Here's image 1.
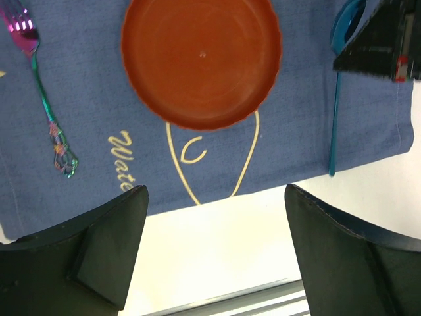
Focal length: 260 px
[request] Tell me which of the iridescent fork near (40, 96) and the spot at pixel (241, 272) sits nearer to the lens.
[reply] The iridescent fork near (40, 96), it seems.
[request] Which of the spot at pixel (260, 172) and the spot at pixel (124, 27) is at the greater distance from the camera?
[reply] Farther: the spot at pixel (260, 172)
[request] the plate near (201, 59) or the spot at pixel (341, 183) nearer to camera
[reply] The plate near (201, 59), by the look of it.
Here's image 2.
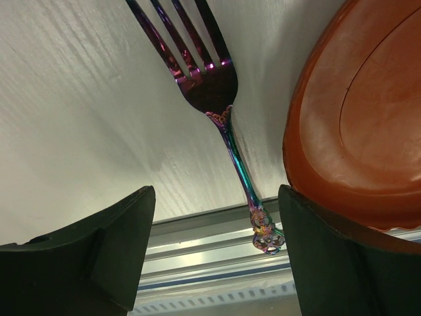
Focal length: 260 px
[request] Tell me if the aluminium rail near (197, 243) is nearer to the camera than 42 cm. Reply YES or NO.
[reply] YES
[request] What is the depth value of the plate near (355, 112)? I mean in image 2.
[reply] Approximately 12.9 cm.
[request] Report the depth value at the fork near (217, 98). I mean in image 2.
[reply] Somewhere near 12.2 cm.
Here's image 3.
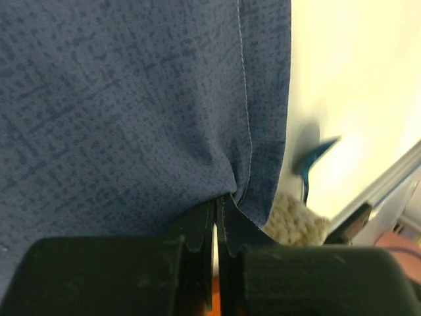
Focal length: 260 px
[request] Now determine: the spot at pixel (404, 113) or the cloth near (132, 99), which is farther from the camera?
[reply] The spot at pixel (404, 113).
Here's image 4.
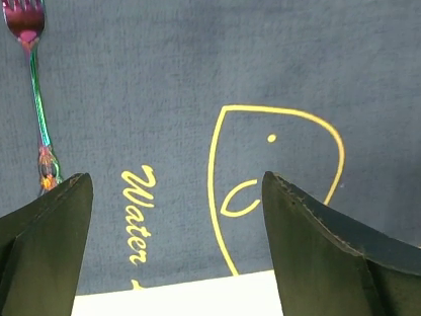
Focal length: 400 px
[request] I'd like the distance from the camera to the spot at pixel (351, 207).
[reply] Approximately 35.9 cm.
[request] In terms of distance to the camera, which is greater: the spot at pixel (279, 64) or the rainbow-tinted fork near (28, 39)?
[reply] The more distant is the spot at pixel (279, 64).
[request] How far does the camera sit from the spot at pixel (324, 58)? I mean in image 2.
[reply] It's roughly 10.9 cm from the lens.
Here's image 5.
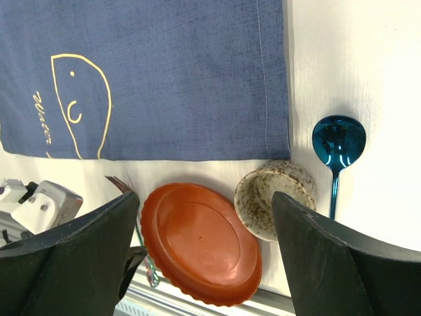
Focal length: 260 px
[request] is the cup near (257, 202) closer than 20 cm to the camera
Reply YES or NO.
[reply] NO
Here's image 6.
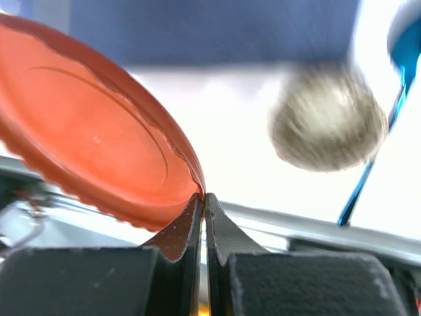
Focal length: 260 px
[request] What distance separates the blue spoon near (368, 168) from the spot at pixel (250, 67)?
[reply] Roughly 13.4 cm in a straight line.
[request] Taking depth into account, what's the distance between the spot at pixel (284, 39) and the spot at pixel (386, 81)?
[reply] Around 7.6 cm.
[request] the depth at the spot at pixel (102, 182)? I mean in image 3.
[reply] It's about 9.5 cm away.
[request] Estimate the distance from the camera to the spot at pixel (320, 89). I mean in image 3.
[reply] I'd estimate 16.3 cm.
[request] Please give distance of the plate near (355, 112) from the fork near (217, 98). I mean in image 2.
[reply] Close to 7.0 cm.
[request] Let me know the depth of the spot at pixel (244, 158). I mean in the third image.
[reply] Somewhere near 14.3 cm.
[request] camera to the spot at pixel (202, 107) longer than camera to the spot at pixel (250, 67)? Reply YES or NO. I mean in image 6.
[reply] YES
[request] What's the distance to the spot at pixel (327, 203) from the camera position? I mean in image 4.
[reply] Its depth is about 35.2 cm.
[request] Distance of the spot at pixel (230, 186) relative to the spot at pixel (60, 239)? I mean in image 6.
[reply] Estimated: 50.6 cm.
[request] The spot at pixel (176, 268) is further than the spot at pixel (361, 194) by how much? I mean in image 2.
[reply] Roughly 6.3 cm farther from the camera.
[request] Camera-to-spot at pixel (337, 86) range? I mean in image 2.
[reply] It's roughly 11.8 cm from the lens.
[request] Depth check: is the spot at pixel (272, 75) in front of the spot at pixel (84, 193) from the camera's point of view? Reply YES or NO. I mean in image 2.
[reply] YES
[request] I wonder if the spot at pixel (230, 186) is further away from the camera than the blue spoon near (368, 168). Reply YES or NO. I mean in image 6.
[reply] YES
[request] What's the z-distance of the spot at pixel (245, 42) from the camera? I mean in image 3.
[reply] 11.2 cm, roughly.
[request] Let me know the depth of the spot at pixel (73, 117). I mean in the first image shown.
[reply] 28.6 cm from the camera.
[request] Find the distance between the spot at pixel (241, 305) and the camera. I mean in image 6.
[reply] Its depth is about 3.0 cm.
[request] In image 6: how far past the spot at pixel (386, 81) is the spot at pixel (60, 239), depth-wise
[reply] The spot at pixel (60, 239) is 42.2 cm farther back.
